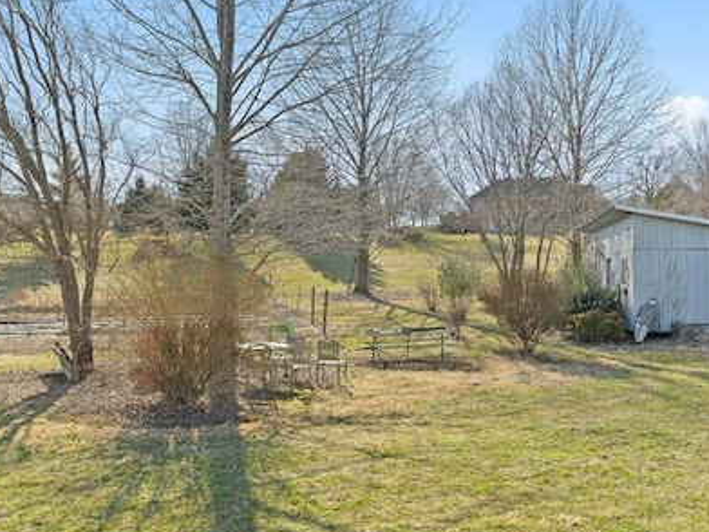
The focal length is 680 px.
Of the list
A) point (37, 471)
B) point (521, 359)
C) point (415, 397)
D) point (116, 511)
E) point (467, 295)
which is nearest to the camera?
point (116, 511)

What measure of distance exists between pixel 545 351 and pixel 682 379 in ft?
10.5

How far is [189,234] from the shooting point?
29.7 ft

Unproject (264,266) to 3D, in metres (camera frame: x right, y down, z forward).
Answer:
(-1.19, 0.01, 9.06)

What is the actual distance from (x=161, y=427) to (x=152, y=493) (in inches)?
92.8

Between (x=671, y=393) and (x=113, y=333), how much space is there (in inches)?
283

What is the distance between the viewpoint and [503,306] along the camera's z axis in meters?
12.4

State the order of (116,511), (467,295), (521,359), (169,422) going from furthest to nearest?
1. (467,295)
2. (521,359)
3. (169,422)
4. (116,511)

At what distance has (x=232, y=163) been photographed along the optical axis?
931cm

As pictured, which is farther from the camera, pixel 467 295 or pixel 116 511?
pixel 467 295

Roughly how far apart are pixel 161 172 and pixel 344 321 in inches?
472

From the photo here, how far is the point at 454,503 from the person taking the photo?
15.2ft

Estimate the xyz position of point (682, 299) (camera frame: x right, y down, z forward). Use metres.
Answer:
(7.34, 0.75, 15.17)

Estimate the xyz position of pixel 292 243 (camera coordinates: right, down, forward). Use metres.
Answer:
(-0.86, -0.31, 9.36)

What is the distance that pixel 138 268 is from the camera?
7.72 m

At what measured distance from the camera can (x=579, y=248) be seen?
22.6 m

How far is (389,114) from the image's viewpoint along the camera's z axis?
22135 mm

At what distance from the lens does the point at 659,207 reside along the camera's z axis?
3234 centimetres

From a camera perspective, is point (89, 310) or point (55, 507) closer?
point (55, 507)

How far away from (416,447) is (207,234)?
4.39m

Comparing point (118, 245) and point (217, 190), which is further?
point (118, 245)

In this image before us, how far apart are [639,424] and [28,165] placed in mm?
8192

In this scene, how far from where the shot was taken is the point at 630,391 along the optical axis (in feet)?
29.8
